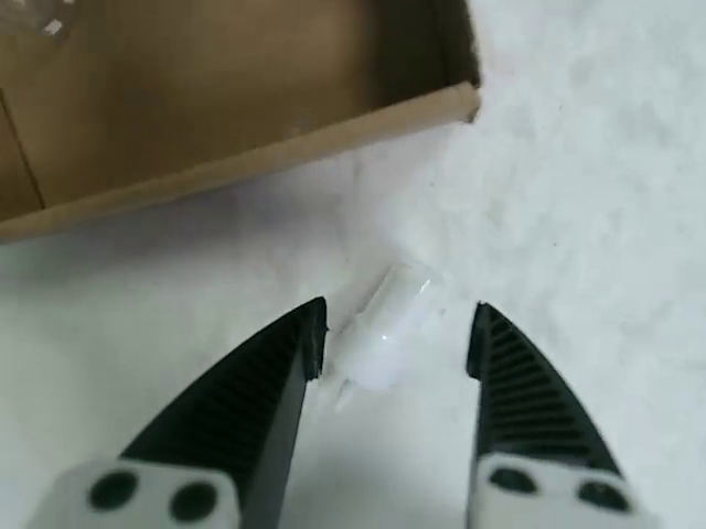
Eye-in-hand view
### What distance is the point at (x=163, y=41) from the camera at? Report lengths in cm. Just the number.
15.9

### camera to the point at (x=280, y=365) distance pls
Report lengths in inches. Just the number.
4.3

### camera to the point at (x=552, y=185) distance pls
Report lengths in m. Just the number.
0.153

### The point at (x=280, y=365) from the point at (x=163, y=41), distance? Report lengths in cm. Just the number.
11.6

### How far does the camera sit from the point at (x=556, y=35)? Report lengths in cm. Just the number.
14.5

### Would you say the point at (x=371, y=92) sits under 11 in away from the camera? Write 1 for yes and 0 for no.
1

